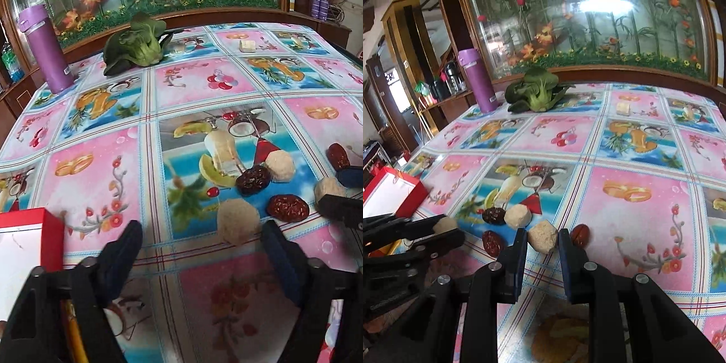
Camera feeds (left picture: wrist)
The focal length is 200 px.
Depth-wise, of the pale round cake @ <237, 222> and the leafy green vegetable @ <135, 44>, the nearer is the pale round cake.
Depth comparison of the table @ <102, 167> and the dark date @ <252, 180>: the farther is the table.
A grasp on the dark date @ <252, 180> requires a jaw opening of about two centimetres.
